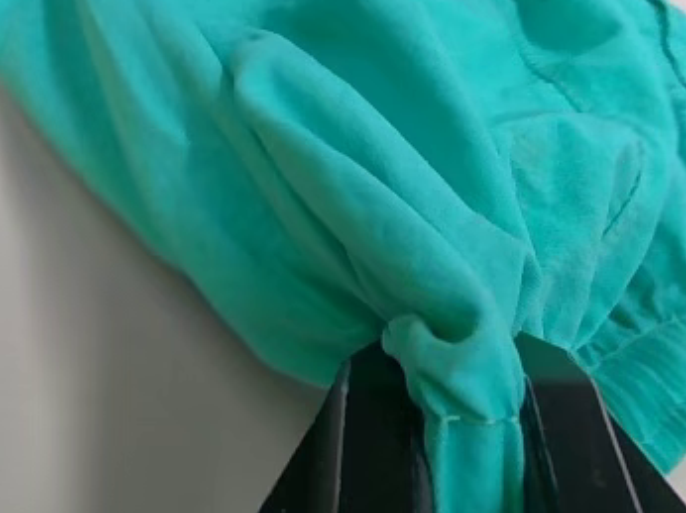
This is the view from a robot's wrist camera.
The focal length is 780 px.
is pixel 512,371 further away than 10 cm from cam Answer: Nope.
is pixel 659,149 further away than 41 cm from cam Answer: Nope.
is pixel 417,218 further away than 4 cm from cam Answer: Yep.
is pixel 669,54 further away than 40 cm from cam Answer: Nope.
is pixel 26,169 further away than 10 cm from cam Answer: Yep.
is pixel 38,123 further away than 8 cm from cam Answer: Yep.
